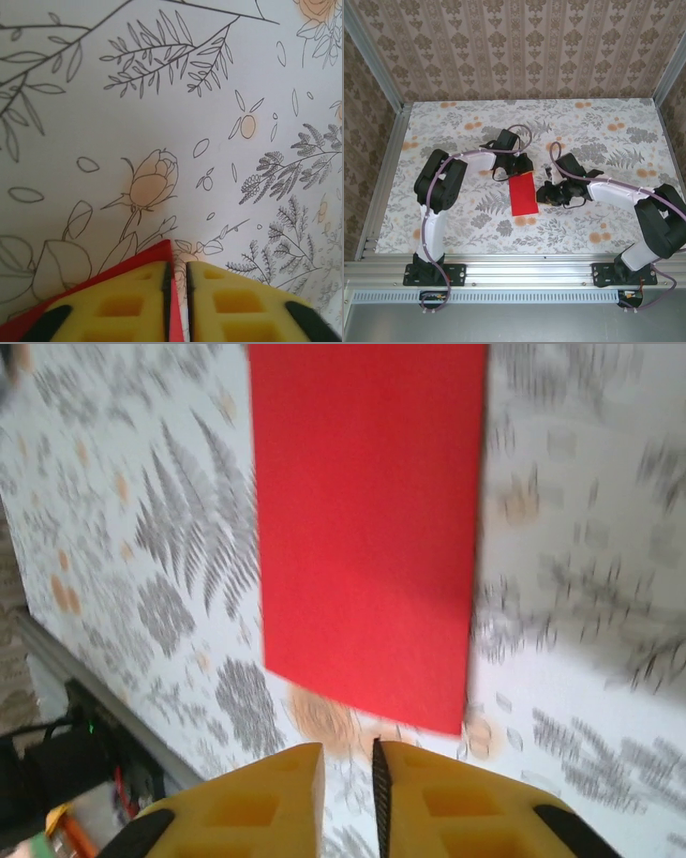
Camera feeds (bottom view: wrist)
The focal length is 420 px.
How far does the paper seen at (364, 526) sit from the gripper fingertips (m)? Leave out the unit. 0.075
